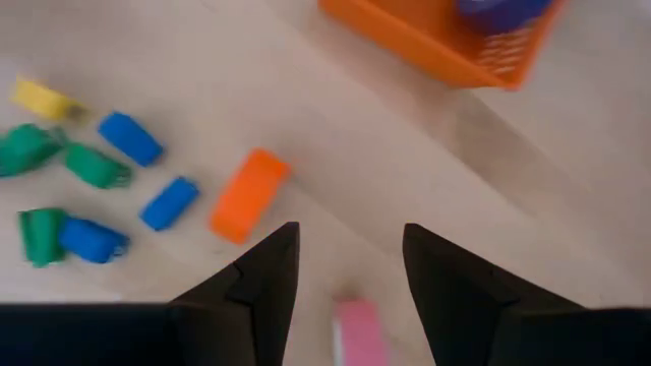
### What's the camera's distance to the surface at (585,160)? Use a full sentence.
Judging by eye, the surface at (585,160) is 26.9 centimeters from the camera.

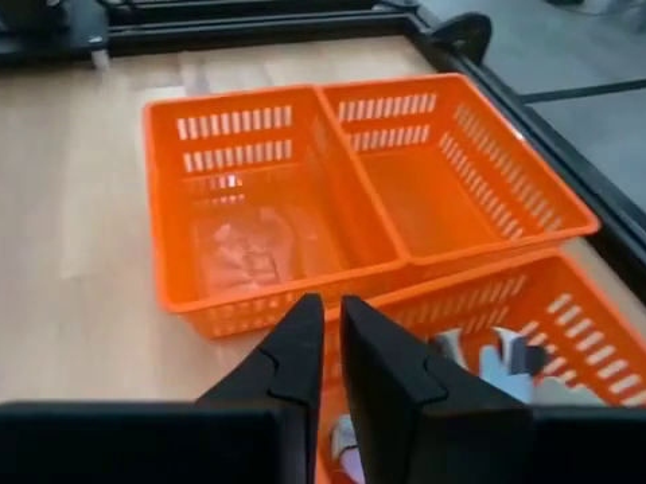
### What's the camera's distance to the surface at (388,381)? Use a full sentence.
Judging by eye, the surface at (388,381) is 7.1 centimeters from the camera.

